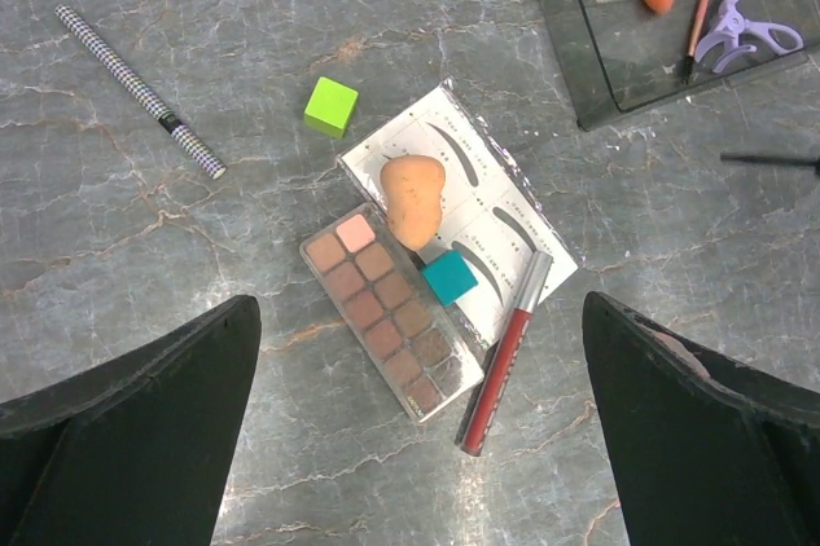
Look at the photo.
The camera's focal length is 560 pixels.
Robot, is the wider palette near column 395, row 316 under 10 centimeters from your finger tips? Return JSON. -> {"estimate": false}
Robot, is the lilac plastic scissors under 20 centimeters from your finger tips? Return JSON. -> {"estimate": false}
